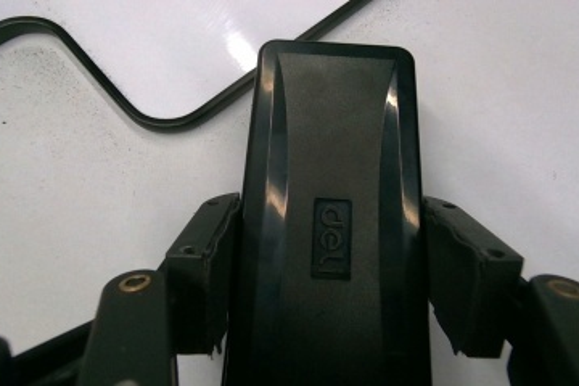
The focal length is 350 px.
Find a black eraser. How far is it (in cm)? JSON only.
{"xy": [328, 200], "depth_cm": 8.2}
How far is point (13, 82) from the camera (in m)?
0.133
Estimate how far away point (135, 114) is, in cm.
12.4
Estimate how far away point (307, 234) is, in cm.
8.0
